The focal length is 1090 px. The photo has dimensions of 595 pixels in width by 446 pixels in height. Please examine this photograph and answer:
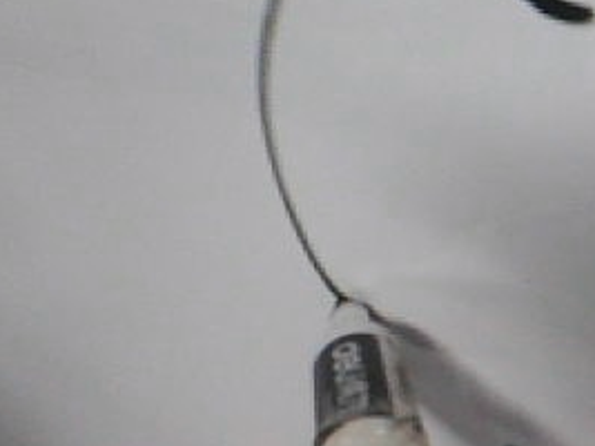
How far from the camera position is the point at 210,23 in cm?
19.2

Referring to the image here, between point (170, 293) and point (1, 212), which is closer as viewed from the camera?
point (170, 293)

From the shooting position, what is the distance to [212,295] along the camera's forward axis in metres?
0.241

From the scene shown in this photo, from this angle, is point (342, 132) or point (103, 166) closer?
point (342, 132)

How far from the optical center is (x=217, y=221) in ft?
0.736

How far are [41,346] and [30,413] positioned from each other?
0.185 feet

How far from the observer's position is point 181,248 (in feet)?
0.791

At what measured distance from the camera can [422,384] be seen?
0.656 ft

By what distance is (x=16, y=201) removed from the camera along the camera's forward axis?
295 mm

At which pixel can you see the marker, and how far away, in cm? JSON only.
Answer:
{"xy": [362, 442], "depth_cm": 12.5}

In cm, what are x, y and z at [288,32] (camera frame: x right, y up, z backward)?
(-0.1, 3.0, -17.8)

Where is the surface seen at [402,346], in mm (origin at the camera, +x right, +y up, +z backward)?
(19, -23, -198)

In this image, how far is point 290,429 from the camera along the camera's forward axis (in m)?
0.246

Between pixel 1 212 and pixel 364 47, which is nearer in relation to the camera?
pixel 364 47

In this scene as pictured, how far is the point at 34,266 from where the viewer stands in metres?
0.309

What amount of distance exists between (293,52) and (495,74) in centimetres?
4.2

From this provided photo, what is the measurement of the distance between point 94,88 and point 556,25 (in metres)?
0.120
